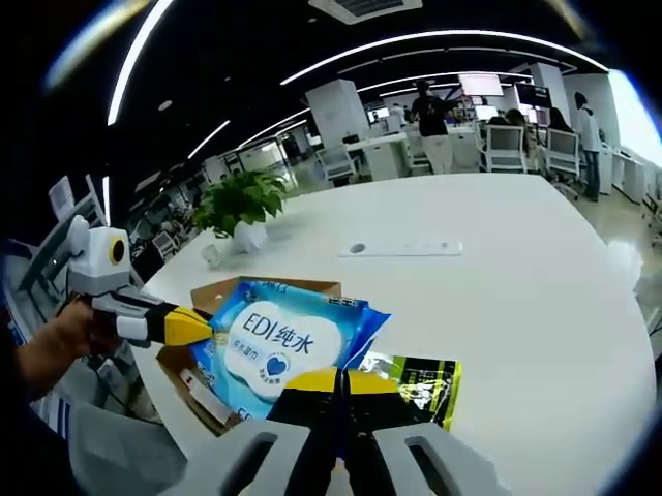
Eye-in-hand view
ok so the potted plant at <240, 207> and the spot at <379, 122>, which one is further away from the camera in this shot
spot at <379, 122>
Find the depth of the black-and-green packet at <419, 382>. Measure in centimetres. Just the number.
23.7
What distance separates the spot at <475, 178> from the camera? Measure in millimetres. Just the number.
712
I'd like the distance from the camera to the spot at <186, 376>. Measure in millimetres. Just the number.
314
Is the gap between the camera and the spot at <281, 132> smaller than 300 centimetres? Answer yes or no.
no
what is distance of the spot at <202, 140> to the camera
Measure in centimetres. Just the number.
414.1
